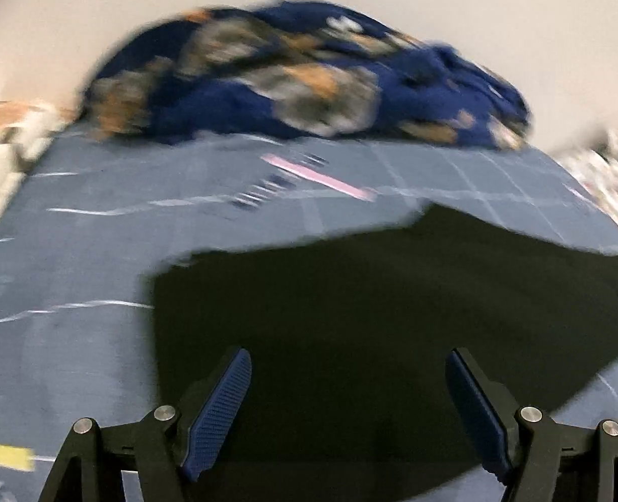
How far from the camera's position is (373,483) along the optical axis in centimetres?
13.8

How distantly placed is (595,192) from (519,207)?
0.685 metres

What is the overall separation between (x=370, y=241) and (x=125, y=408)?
0.779 feet

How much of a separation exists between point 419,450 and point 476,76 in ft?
2.224

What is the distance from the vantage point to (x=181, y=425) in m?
0.068

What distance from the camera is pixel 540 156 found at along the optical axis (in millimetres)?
613

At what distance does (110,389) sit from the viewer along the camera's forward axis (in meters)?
0.164

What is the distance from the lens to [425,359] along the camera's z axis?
19.2 cm

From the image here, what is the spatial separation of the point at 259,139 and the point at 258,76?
3.58 inches

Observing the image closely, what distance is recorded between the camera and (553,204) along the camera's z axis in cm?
43.0

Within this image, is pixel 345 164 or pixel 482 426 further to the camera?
pixel 345 164

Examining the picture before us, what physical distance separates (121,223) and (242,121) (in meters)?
0.207

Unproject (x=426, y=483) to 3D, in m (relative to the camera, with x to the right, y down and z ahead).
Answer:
(0.067, 0.141, 0.139)

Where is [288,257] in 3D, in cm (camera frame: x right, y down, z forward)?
(-1.6, 0.5, 25.2)

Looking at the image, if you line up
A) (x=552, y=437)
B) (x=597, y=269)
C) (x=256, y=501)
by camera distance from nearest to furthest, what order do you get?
(x=552, y=437) → (x=256, y=501) → (x=597, y=269)

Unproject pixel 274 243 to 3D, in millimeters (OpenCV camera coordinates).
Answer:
(-32, -6, 281)

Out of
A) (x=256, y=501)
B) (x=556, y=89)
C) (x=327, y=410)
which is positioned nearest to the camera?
(x=256, y=501)

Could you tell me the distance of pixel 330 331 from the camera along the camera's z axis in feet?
0.672

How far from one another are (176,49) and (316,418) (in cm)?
45.1

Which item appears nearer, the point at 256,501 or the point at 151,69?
the point at 256,501

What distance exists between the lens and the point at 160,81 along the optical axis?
0.338 m

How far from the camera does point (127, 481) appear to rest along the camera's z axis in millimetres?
124

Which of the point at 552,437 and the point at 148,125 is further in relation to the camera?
the point at 148,125
